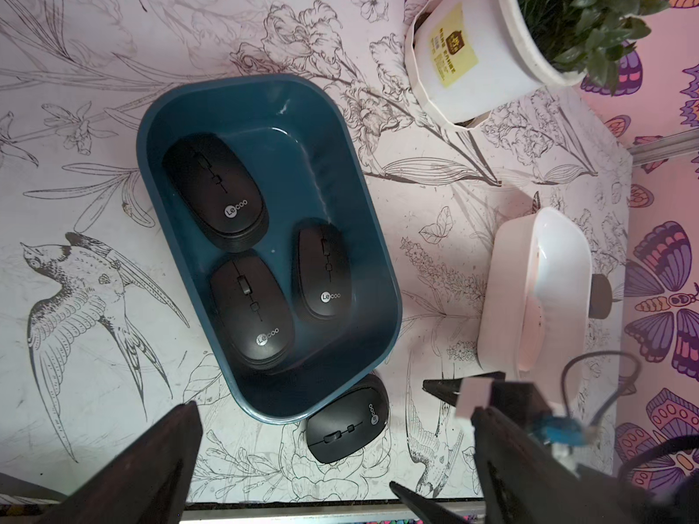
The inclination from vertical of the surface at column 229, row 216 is 81°.
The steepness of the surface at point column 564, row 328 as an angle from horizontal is 86°.
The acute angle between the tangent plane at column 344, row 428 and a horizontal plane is 15°.
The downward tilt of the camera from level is 60°.
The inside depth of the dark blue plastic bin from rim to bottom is 2.6 in.
